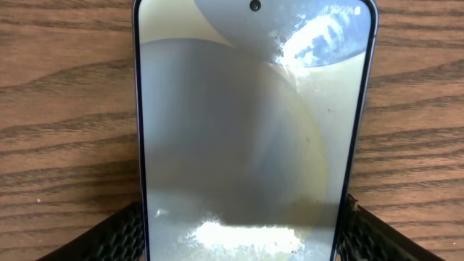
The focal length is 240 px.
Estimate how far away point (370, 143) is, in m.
0.090
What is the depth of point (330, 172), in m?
0.082
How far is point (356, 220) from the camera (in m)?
0.080
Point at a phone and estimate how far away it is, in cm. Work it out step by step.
Location: (254, 66)
Edges: (138, 130), (357, 130)
Apparent span = 357 - 138 = 219 px
Actual span: about 7.3 cm
Depth = focal length * actual span / apparent span = 240 * 7.3 / 219 = 8.0 cm
